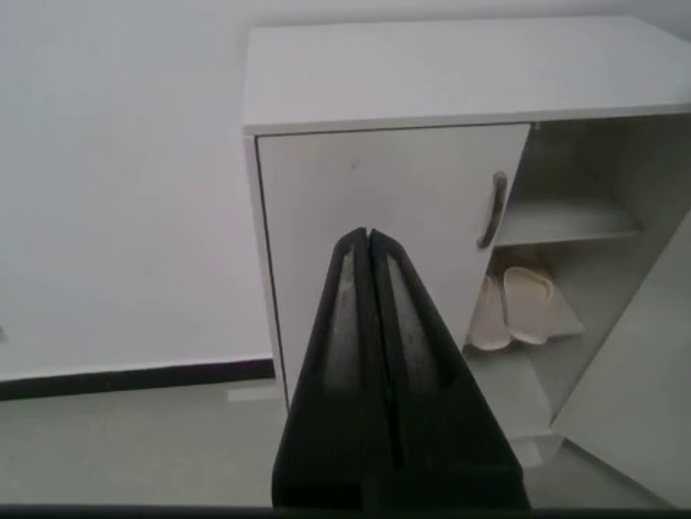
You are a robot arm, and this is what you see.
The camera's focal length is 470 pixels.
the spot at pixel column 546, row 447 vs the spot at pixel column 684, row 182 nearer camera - The spot at pixel column 684, row 182
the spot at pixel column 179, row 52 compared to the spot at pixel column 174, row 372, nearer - The spot at pixel column 179, row 52
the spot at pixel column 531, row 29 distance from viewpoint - 0.531 m
